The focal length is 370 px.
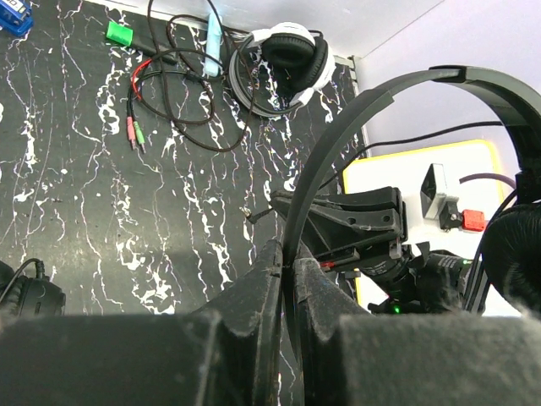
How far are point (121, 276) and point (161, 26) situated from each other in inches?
15.67

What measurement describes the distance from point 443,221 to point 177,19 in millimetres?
540

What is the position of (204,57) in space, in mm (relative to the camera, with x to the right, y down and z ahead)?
(-111, -247, 632)

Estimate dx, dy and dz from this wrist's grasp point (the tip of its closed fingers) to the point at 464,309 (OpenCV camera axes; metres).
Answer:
(0.182, 0.084, 0.193)

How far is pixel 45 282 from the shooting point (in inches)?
15.26

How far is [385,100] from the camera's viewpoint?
128 millimetres

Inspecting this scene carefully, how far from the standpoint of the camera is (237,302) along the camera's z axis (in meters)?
0.09

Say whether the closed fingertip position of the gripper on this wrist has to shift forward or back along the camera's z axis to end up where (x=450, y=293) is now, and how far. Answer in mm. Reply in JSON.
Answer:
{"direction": "forward", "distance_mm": 201}

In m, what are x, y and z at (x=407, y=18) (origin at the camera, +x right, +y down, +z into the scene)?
(0.295, -0.396, 0.763)

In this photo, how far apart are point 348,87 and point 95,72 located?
0.54m

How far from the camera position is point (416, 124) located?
783 millimetres

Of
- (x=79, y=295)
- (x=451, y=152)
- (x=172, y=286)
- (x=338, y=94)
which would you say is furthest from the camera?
(x=338, y=94)

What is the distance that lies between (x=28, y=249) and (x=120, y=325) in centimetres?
49.1

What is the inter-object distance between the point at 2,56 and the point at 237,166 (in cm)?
33.9

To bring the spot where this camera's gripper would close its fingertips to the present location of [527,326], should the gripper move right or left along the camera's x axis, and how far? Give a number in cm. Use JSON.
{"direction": "right", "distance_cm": 1.6}

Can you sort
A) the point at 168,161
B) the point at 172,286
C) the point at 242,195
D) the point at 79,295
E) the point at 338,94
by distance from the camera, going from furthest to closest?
the point at 338,94, the point at 242,195, the point at 168,161, the point at 172,286, the point at 79,295

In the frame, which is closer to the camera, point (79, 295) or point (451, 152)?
point (79, 295)

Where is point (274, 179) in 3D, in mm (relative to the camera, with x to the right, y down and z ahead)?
(8, -42, 665)

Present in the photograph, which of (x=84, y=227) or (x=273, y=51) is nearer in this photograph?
(x=84, y=227)

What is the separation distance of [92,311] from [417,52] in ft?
2.53

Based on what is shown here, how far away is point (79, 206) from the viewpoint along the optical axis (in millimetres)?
482

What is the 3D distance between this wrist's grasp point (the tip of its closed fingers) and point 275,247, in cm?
1.5

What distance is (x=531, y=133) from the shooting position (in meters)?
0.15

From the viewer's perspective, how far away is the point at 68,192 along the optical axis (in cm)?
47.9

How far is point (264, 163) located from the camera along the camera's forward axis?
2.164 ft

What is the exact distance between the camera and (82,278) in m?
0.47

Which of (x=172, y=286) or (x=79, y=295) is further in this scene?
(x=172, y=286)
